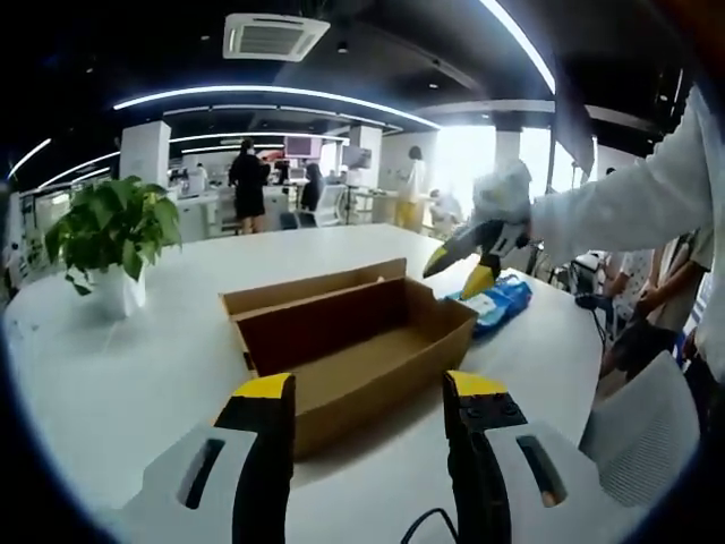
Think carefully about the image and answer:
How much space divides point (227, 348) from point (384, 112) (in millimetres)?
5912

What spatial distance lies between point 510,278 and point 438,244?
517 millimetres

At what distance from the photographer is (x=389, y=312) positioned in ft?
1.358

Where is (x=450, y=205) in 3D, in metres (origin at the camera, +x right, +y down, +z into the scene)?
(1.403, -1.139, 3.973)

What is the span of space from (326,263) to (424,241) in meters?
0.515

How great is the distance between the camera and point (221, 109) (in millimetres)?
3446

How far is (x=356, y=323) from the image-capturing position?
1.225 feet

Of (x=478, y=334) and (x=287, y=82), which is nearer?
(x=478, y=334)

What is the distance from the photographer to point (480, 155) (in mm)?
4339

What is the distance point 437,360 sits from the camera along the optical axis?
26.8 centimetres

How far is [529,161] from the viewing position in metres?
3.542

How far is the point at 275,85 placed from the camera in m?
2.962

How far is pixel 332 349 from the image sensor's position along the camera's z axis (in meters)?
0.348

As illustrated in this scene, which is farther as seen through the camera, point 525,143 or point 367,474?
point 525,143

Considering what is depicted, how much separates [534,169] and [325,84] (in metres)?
4.195

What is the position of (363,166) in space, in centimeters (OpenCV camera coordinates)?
(-13.3, -171.2, 368.1)

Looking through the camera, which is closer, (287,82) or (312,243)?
(312,243)

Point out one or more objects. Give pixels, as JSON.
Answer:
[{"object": "smooth white table", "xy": [125, 385]}]
